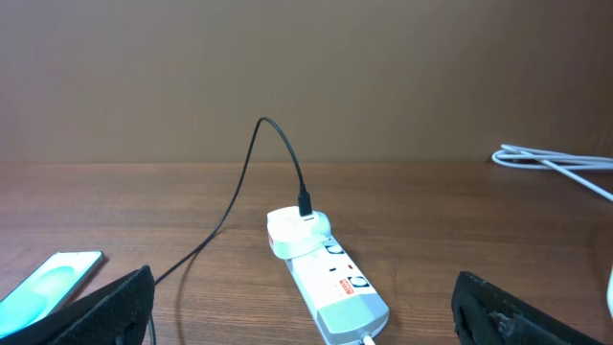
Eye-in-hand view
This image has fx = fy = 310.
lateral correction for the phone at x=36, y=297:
left
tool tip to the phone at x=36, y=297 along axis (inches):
6.7
